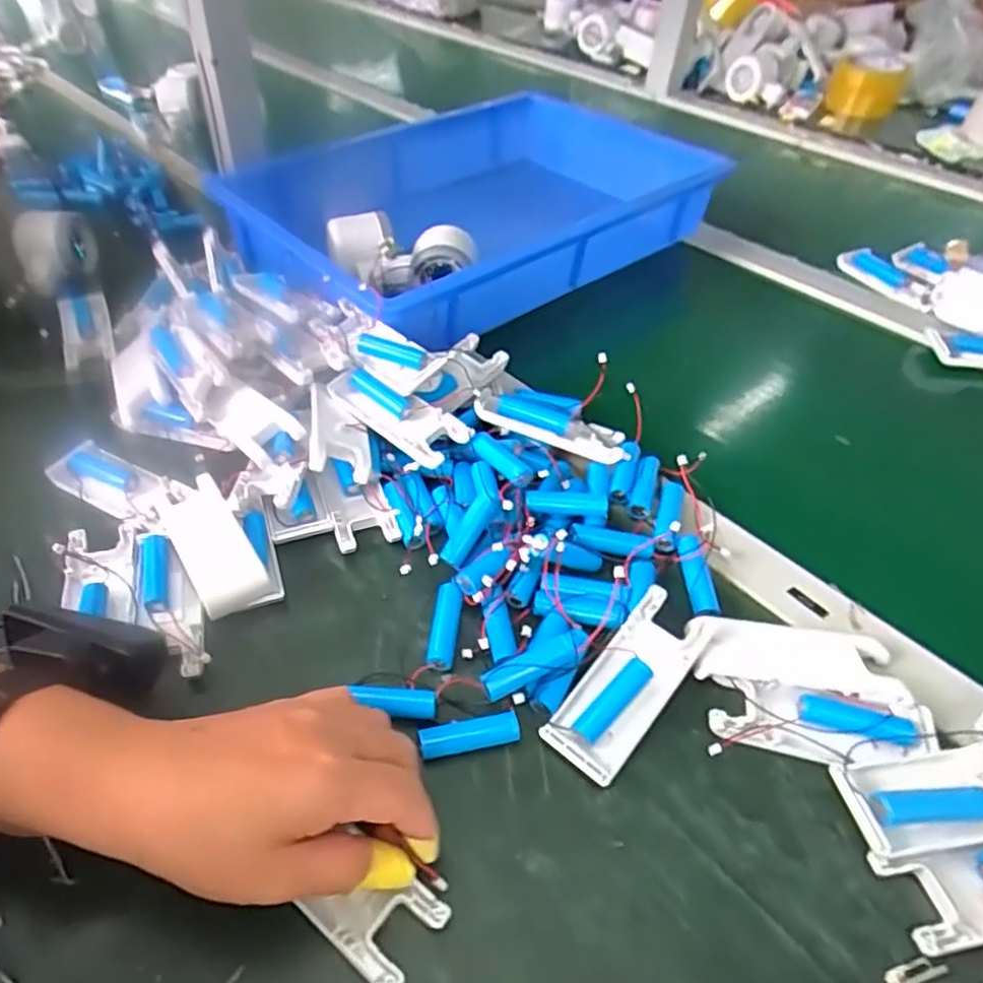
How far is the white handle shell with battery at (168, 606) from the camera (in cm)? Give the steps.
Edges: (137, 535), (204, 671)
Actual size ≈ 8.8 cm
Size in the image = √((204 − 137)² + (671 − 535)²) = 152 px
Focal length ≈ 670 px
Depth = focal length × actual size ÷ size in the image = 670 × 8.8 ÷ 152 = 38.8 cm
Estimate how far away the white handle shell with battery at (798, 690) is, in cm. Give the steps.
Edges: (698, 679), (922, 705)
Actual size ≈ 11.8 cm
Size in the image = √((922 − 698)² + (705 − 679)²) = 226 px
Depth = focal length × actual size ÷ size in the image = 670 × 11.8 ÷ 226 = 35.0 cm
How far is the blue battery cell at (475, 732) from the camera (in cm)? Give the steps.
Edges: (418, 746), (519, 724)
Actual size ≈ 5.2 cm
Size in the image = √((519 − 418)² + (746 − 724)²) = 103 px
Depth = focal length × actual size ÷ size in the image = 670 × 5.2 ÷ 103 = 33.8 cm
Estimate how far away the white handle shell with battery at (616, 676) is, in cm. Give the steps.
Edges: (666, 594), (548, 745)
Actual size ≈ 9.9 cm
Size in the image = √((666 − 548)² + (745 − 594)²) = 192 px
Depth = focal length × actual size ÷ size in the image = 670 × 9.9 ÷ 192 = 34.5 cm
